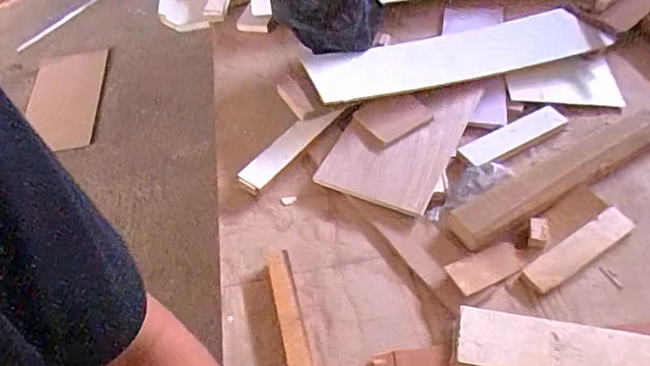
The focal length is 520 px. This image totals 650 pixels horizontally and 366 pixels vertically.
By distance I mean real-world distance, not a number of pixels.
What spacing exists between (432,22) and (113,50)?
5.734 ft

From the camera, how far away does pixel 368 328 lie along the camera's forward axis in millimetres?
651

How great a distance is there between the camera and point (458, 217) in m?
0.706

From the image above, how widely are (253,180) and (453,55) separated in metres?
0.448

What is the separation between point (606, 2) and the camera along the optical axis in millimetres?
1014

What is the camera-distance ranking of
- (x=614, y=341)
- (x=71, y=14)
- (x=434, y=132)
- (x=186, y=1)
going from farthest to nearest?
(x=71, y=14) → (x=186, y=1) → (x=434, y=132) → (x=614, y=341)

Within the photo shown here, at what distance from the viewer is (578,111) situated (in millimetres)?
851

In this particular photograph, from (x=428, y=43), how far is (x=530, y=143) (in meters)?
0.280

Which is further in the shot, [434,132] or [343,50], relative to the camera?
[343,50]

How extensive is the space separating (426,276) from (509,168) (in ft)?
0.696

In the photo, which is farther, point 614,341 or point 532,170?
point 532,170

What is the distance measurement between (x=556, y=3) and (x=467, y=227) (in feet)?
1.971

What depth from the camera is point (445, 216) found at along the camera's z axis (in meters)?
0.712

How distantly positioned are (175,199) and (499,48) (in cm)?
122.2

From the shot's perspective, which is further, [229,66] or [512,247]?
[229,66]

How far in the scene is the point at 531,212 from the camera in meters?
0.708

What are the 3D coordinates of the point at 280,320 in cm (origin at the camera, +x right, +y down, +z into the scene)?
(-5.5, 16.8, 64.0)

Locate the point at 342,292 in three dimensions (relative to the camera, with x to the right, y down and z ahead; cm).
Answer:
(2.3, 14.5, 68.8)

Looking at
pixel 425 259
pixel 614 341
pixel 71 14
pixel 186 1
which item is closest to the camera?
pixel 614 341

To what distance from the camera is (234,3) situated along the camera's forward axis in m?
1.159

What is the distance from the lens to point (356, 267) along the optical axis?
2.321ft

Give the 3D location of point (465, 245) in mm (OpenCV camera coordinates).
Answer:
(187, 83, 692)

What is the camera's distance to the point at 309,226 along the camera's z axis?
756mm
